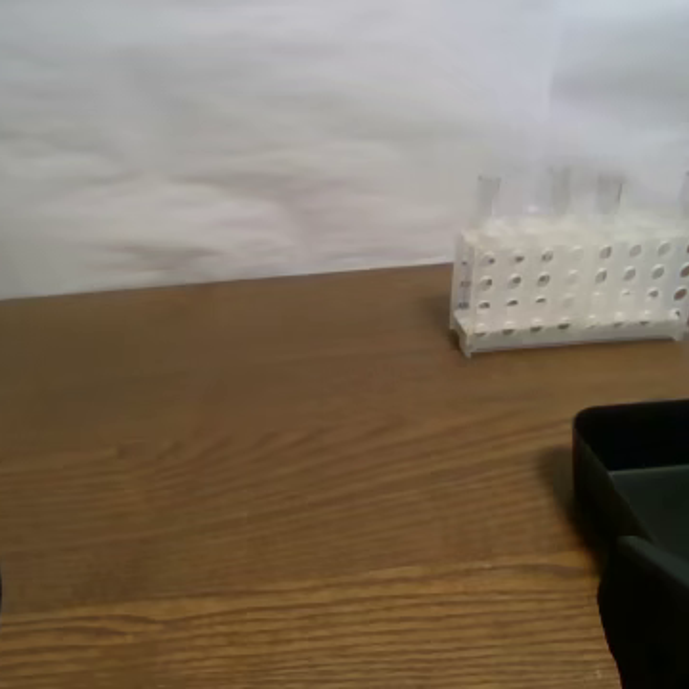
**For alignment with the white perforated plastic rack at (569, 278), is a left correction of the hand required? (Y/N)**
N

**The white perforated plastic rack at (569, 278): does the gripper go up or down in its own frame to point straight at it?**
down

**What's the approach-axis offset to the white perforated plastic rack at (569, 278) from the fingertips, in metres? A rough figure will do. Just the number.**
0.36

